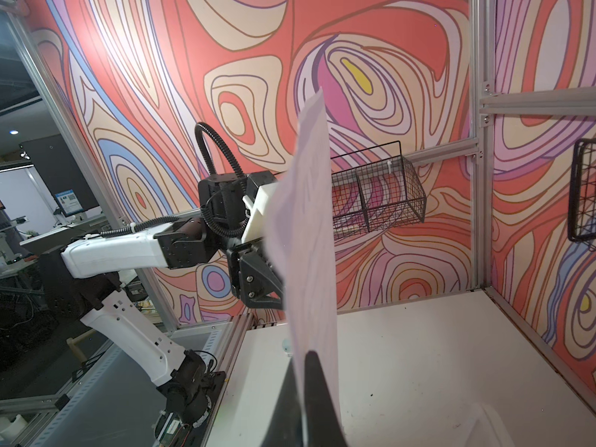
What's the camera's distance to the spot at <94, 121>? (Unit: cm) 69.5 centimeters
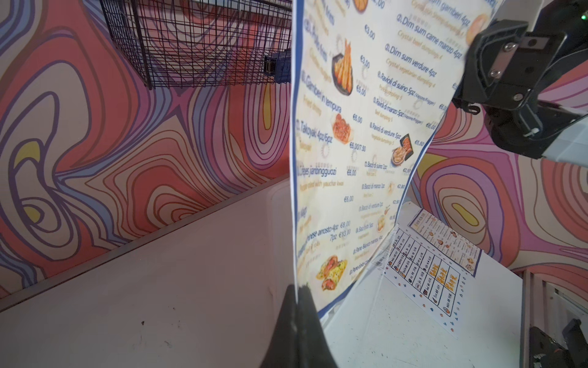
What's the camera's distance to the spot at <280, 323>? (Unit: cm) 7.2 centimeters
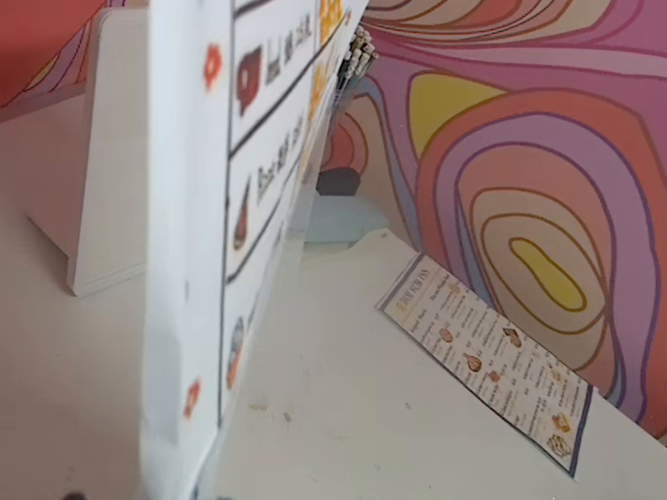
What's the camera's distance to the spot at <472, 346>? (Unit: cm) 71.5 centimeters
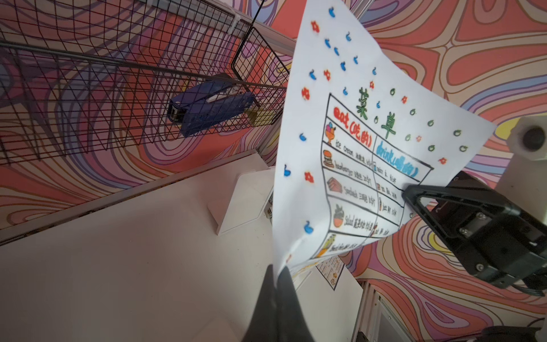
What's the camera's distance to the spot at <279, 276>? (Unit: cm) 8.4 centimeters
